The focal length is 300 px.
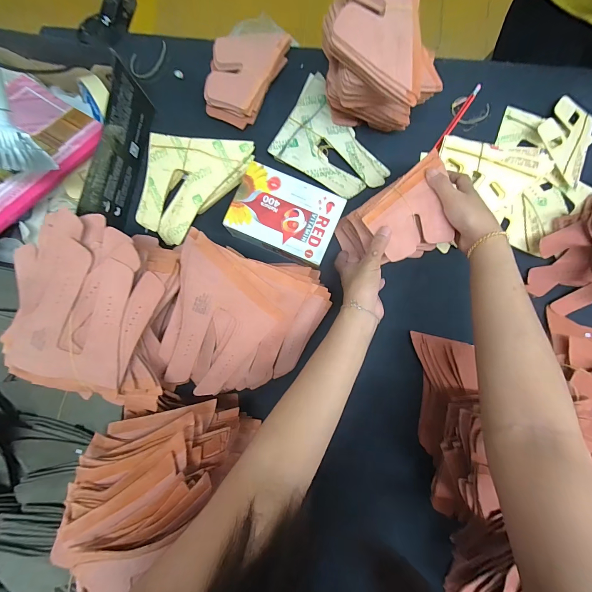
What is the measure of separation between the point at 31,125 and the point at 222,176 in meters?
0.311

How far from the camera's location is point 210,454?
351mm

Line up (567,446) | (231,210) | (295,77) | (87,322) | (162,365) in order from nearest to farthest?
(567,446) < (87,322) < (162,365) < (231,210) < (295,77)

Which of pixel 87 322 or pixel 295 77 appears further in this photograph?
pixel 295 77

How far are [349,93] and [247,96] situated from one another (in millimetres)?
181

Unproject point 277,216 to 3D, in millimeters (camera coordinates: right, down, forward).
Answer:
(-28, -118, 448)

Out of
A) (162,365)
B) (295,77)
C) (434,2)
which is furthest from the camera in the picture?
(434,2)

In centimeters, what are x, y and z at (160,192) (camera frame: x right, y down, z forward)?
(-22.4, -17.1, 49.7)

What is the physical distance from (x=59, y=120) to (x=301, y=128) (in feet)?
1.241

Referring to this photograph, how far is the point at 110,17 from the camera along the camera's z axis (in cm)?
53.8

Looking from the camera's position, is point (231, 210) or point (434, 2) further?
point (434, 2)

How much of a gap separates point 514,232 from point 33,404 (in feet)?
2.601

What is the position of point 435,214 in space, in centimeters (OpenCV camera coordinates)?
(19.0, -11.1, 41.0)

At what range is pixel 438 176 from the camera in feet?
1.309

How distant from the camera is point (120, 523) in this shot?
0.981ft

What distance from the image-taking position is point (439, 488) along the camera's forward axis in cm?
42.3

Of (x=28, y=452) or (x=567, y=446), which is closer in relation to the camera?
(x=567, y=446)

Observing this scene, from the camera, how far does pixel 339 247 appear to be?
0.504 meters

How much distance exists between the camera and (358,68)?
35.9 cm

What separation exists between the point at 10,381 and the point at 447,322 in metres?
0.675

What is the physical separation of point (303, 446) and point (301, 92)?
0.545 m

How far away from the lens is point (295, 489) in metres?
0.283

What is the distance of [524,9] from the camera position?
72.8 cm
